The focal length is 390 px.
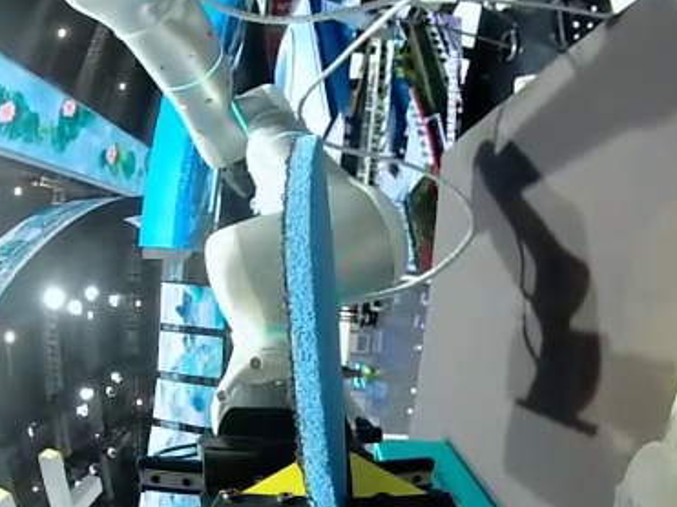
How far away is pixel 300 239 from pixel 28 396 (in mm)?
5598

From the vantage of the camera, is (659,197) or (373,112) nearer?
(659,197)

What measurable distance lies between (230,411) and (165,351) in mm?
6787

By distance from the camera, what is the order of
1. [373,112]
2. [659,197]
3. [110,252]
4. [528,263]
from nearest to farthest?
[659,197]
[528,263]
[373,112]
[110,252]

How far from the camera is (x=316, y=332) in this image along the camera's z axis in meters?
0.08

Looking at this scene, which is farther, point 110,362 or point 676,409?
point 110,362

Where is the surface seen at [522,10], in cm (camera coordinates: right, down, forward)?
(103.6, -149.0, 175.6)

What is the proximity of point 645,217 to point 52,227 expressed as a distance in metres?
5.25

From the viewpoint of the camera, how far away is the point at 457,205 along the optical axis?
77.0 cm

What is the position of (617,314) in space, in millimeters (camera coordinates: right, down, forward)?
(255, 45, 283)

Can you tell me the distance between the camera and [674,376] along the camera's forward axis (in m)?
0.20

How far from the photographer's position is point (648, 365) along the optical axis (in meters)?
0.23

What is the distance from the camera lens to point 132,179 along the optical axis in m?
5.43

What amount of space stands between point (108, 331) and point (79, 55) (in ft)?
14.15

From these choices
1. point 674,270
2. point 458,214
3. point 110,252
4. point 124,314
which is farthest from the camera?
point 124,314

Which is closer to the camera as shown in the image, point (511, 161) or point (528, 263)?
point (528, 263)

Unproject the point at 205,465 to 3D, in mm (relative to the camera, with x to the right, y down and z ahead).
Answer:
(-59, 89, 140)

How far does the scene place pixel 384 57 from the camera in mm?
2411

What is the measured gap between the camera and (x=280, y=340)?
31.5cm

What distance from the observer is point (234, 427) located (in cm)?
16.0

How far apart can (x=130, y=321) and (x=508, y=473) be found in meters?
6.74

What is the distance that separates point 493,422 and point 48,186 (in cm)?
569.0

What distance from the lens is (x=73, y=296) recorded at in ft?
14.87
